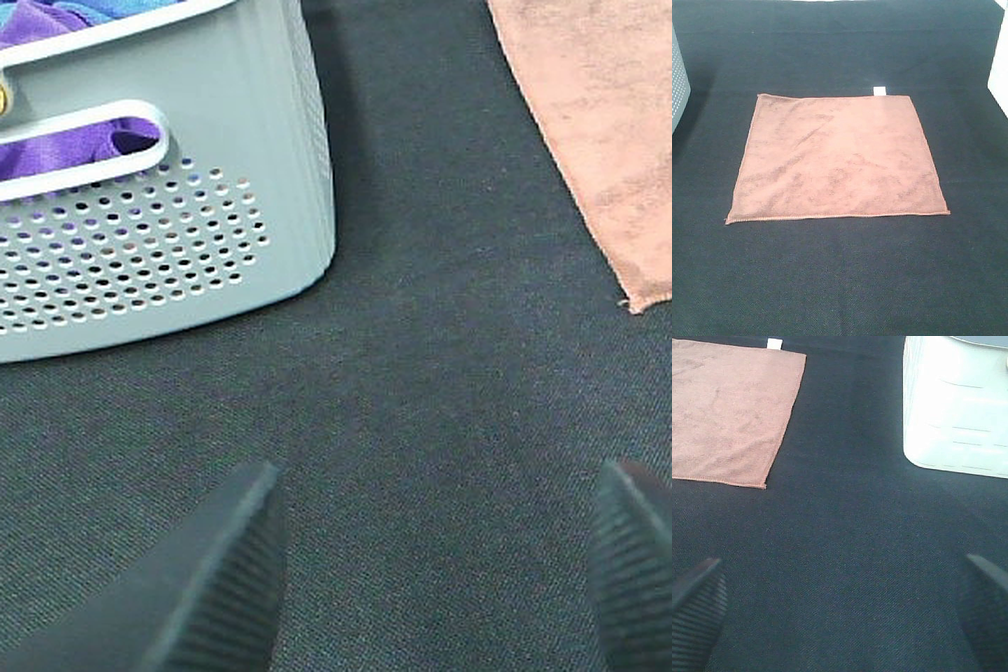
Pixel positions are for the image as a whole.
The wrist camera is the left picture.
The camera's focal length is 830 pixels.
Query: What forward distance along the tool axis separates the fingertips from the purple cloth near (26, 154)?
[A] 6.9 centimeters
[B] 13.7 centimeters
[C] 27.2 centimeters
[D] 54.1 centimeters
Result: [C]
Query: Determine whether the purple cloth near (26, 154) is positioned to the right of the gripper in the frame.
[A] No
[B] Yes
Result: [A]
